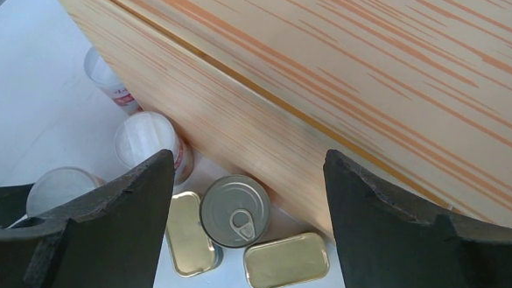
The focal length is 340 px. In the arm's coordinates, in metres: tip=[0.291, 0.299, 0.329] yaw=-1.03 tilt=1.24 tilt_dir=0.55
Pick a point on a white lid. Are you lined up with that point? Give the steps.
White lid: at (147, 133)
Going straight down, the gripper lands at: (256, 205)
Offset right in the image ≈ -0.117 m
Offset up in the image ≈ 0.074 m
Image right, in the arm's axes = (cos(yaw), sin(yaw)) = (cos(-1.03), sin(-1.03)) = (0.515, -0.857)
Image up, in the arm's axes = (-sin(yaw), cos(yaw)) = (0.857, 0.515)
Move = offset right × image right + offset up × image up = -0.117 × (0.515, -0.857) + 0.074 × (0.857, 0.515) = (0.003, 0.138) m
Goal = tip + move = (0.291, 0.299) + (0.003, 0.138) = (0.294, 0.437) m
Distance to move = √(0.003² + 0.138²) = 0.138 m
Lined up (within 0.02 m)? 0.138 ≥ 0.02, so no
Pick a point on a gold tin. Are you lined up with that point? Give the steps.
Gold tin: at (293, 260)
Going straight down, the gripper lands at: (256, 205)
Offset right in the image ≈ 0.041 m
Offset up in the image ≈ -0.056 m
Image right, in the arm's axes = (cos(yaw), sin(yaw)) = (cos(-1.03), sin(-1.03)) = (0.515, -0.857)
Image up, in the arm's axes = (-sin(yaw), cos(yaw)) = (0.857, 0.515)
Move = offset right × image right + offset up × image up = 0.041 × (0.515, -0.857) + (-0.056) × (0.857, 0.515) = (-0.027, -0.064) m
Goal = tip + move = (0.291, 0.299) + (-0.027, -0.064) = (0.264, 0.235) m
Distance to move = √((-0.027)² + (-0.064)²) = 0.069 m
Lined up (within 0.02 m)? 0.069 ≥ 0.02, so no
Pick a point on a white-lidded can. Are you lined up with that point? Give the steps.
White-lidded can: at (98, 70)
Going straight down, the gripper lands at: (256, 205)
Offset right in the image ≈ -0.182 m
Offset up in the image ≈ 0.151 m
Image right, in the arm's axes = (cos(yaw), sin(yaw)) = (cos(-1.03), sin(-1.03)) = (0.515, -0.857)
Image up, in the arm's axes = (-sin(yaw), cos(yaw)) = (0.857, 0.515)
Move = offset right × image right + offset up × image up = -0.182 × (0.515, -0.857) + 0.151 × (0.857, 0.515) = (0.036, 0.234) m
Goal = tip + move = (0.291, 0.299) + (0.036, 0.234) = (0.327, 0.533) m
Distance to move = √(0.036² + 0.234²) = 0.237 m
Lined up (within 0.02 m)? 0.237 ≥ 0.02, so no
